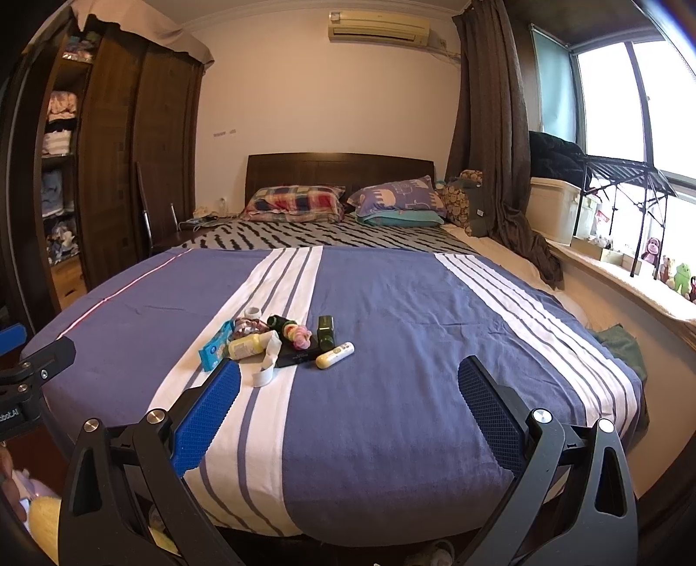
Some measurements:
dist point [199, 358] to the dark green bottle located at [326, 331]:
8.5in.
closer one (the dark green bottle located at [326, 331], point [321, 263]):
The dark green bottle located at [326, 331].
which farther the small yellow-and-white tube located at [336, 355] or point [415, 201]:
Point [415, 201].
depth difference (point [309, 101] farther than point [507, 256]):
25.6in.
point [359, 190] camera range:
72.2in.
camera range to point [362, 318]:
21.0in.
